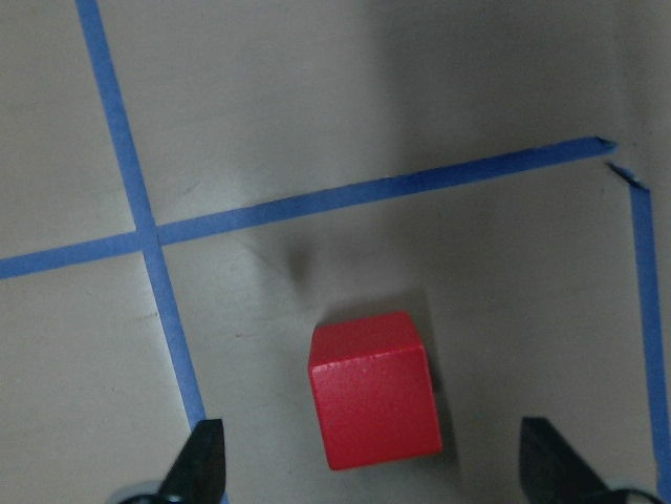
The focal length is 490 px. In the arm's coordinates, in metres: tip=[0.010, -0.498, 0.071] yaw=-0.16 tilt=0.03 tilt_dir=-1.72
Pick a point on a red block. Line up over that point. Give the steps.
Red block: pixel (369, 366)
Going straight down, the gripper lands at: (369, 382)
Error right in the image ~ 0.001 m
Error up in the image ~ 0.006 m
Image right, in the arm's axes = (cos(yaw), sin(yaw)) = (cos(-0.16), sin(-0.16)) = (0.987, -0.159)
Image up, in the arm's axes = (-sin(yaw), cos(yaw)) = (0.159, 0.987)
Move = error right * image right + error up * image up = 0.001 * (0.987, -0.159) + 0.006 * (0.159, 0.987) = (0.002, 0.006) m
Goal = tip + move = (0.010, -0.498) + (0.002, 0.006) = (0.012, -0.492) m
Length of the move = sqrt(0.002**2 + 0.006**2) = 0.006 m
Already lined up (within 0.02 m)? 0.006 < 0.02, so yes
